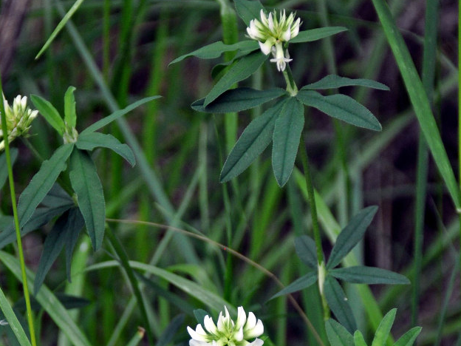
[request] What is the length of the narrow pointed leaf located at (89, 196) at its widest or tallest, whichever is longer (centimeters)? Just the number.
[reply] 3.9
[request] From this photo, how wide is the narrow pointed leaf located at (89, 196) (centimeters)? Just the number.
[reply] 1.1
